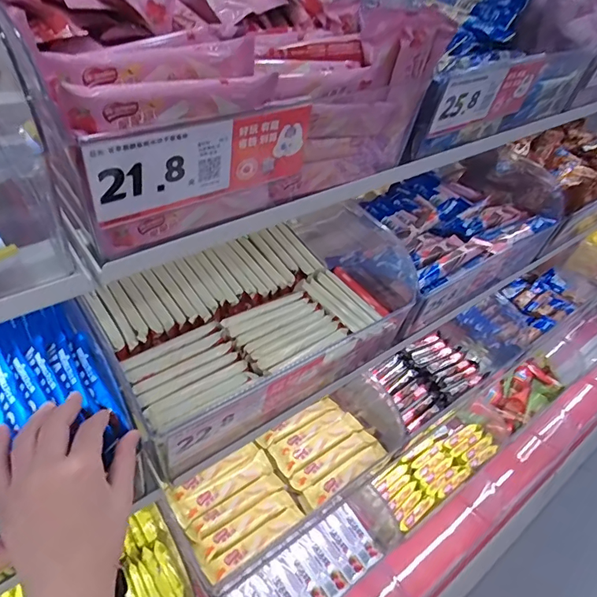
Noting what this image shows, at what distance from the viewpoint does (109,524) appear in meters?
0.30

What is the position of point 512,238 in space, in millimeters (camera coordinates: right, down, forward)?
(306, -86, 648)

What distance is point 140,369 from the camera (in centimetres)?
45.6

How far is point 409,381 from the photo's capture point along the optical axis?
0.78 meters

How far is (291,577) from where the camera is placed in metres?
0.82

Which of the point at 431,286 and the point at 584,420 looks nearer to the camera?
the point at 431,286

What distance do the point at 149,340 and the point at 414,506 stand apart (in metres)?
0.65

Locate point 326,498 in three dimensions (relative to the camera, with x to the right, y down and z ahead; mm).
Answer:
(40, 290, 654)

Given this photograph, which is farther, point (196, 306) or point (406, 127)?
point (196, 306)

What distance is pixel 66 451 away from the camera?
0.979ft

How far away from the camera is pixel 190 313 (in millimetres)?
524

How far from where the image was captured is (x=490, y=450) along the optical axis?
3.191 ft

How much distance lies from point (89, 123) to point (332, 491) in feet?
1.89

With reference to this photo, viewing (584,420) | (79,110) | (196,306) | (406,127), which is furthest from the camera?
(584,420)

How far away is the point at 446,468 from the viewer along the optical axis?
93.9 cm

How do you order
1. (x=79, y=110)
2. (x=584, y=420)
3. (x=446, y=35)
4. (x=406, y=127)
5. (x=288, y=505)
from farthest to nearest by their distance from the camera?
(x=584, y=420) > (x=288, y=505) > (x=406, y=127) > (x=446, y=35) > (x=79, y=110)

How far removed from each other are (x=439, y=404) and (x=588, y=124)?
61.8cm

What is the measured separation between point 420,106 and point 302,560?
78.5 cm

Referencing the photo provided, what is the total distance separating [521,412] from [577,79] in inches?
30.22

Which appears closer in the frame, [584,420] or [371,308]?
[371,308]

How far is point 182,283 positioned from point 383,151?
0.28 m

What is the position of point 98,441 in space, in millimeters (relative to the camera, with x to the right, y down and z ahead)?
(-141, 100, 318)

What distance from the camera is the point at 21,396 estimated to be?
35.9 centimetres
